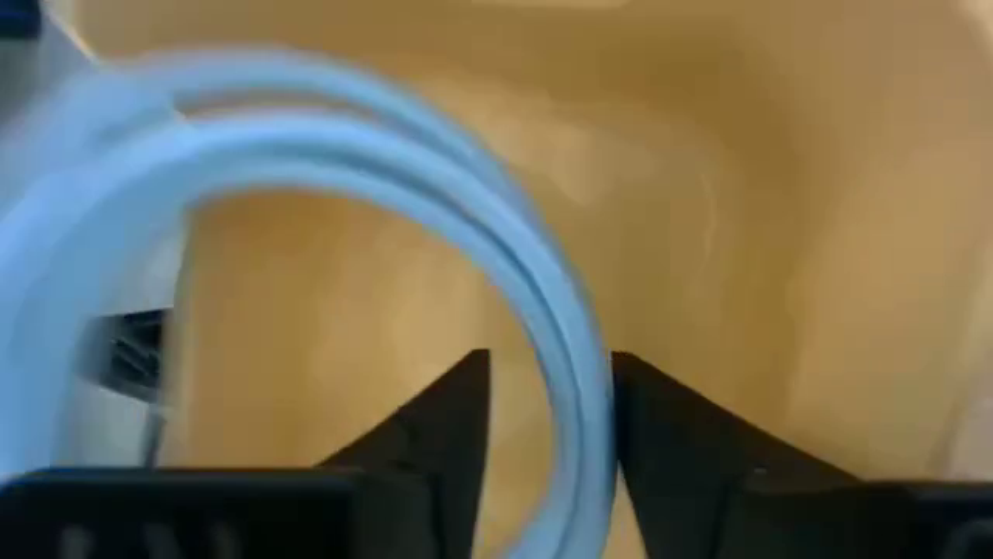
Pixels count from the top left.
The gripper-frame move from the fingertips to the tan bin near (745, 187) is 5.5cm to the right, 3.4cm up and 3.7cm forward.
